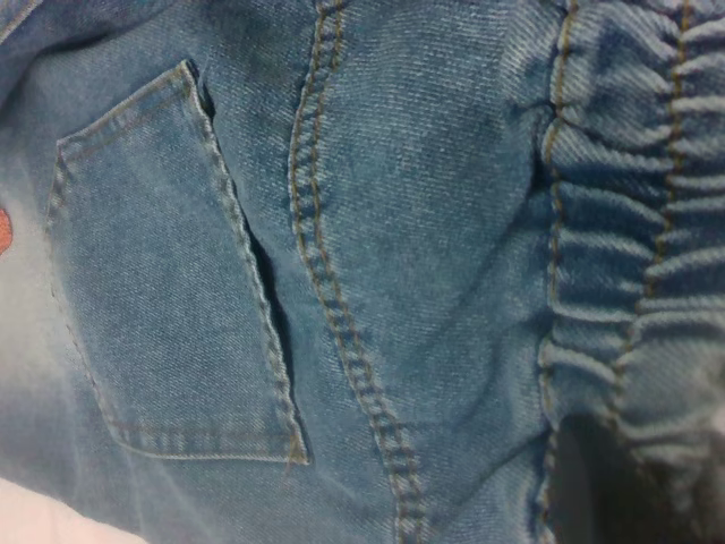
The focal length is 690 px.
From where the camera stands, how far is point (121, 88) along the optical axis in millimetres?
228

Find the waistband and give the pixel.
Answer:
(634, 251)
